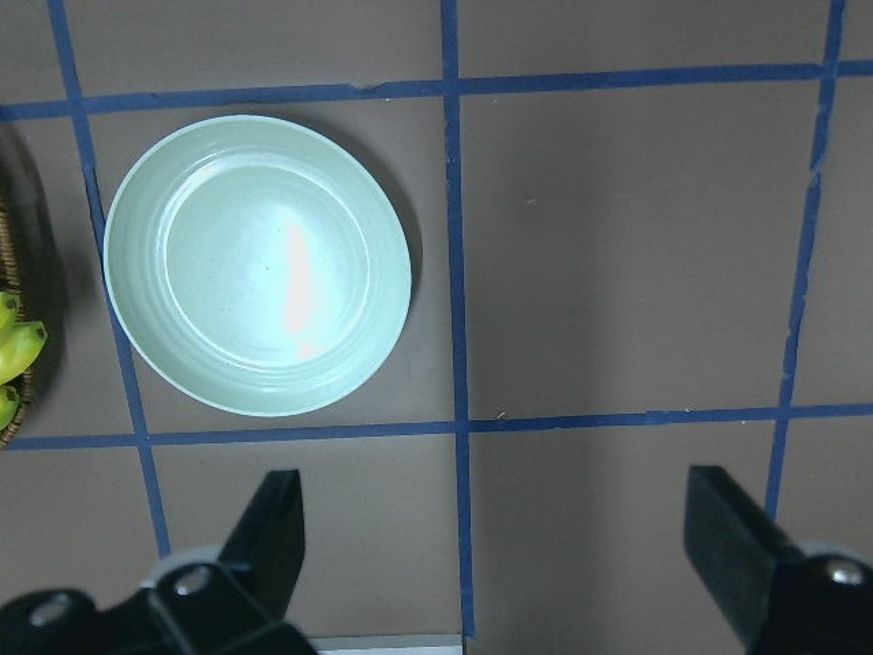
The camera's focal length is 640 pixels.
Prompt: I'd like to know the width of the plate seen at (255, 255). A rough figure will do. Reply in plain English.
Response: The width of the plate seen at (255, 255) is 0.20 metres.

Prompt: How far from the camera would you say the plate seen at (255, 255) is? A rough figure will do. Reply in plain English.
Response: Measured from the camera, the plate seen at (255, 255) is 0.43 metres away.

